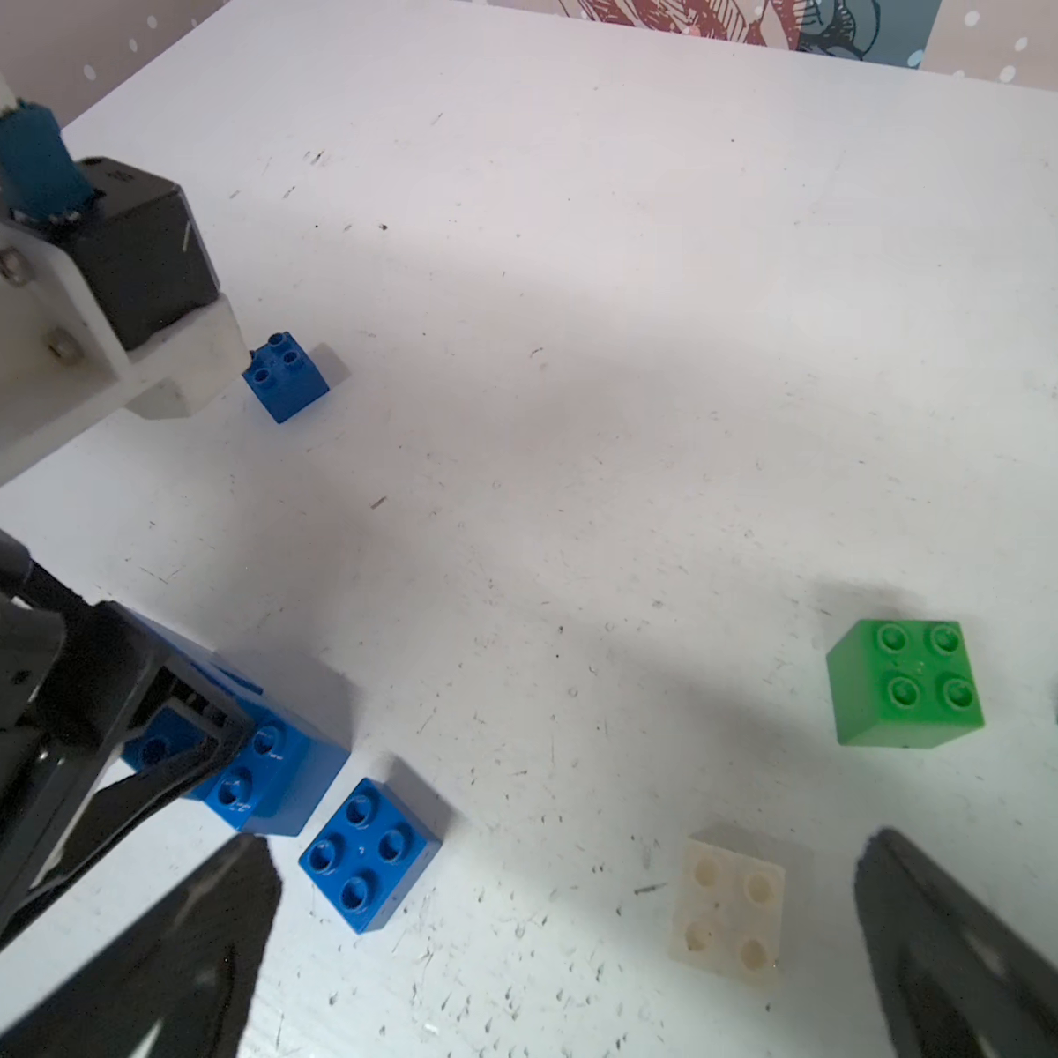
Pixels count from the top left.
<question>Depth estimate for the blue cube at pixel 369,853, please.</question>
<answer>19.6 cm</answer>
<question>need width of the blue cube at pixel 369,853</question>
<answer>3.5 cm</answer>
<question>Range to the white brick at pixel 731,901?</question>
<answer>18.0 cm</answer>
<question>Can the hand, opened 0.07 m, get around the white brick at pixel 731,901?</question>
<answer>yep</answer>
